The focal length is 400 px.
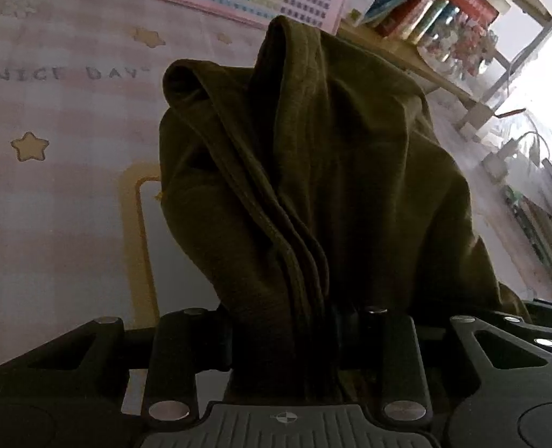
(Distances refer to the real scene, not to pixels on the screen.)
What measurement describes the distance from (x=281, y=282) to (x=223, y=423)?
0.071 metres

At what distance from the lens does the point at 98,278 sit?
0.199m

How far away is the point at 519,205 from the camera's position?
0.637 metres

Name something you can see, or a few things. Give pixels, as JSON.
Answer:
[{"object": "olive-green garment", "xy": [314, 169]}]

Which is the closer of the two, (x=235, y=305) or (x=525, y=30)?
(x=235, y=305)

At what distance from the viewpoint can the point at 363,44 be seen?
64.2 centimetres

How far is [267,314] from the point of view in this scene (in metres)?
0.123

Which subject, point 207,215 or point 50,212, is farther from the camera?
point 50,212

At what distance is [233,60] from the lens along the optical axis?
0.419 m

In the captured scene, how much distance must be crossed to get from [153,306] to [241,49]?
13.69 inches

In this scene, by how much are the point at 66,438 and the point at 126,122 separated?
0.262 meters

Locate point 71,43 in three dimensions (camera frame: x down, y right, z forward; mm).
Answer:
(-154, -181, 294)

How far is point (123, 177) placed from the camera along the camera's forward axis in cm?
24.7

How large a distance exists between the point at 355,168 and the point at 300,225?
4.0 cm

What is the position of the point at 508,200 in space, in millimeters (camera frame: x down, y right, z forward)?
(-38, 422, 645)

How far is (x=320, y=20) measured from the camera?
55.7 centimetres

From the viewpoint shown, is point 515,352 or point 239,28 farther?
point 239,28

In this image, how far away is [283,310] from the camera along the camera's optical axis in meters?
0.124
